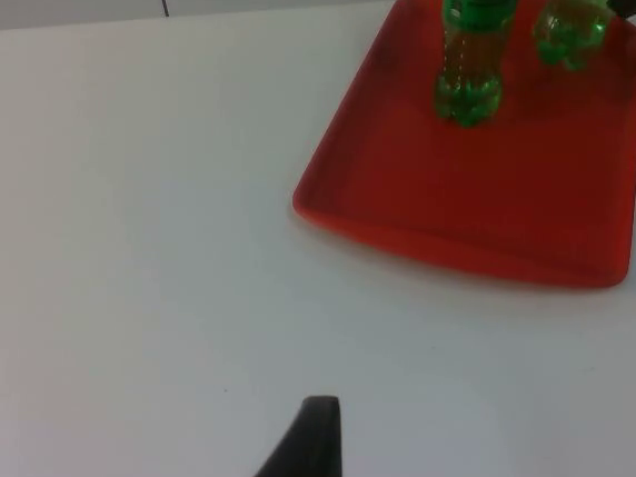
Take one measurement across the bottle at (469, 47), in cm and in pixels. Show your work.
Physical size ≈ 4.9 cm
Endpoints: (444, 44), (503, 52)
Size in pixels = √((503 - 444)² + (52 - 44)²) = 60 px
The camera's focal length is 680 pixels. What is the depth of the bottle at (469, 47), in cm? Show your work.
Distance from the camera = focal length · physical size / size in pixels = 680 · 4.9 / 60 = 55.5 cm
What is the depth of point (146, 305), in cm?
48.5
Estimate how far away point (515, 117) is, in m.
0.615
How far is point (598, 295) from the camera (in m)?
0.493
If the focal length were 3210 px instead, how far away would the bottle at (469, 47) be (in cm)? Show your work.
Distance from the camera = focal length · physical size / size in pixels = 3210 · 4.9 / 60 = 262.2 cm
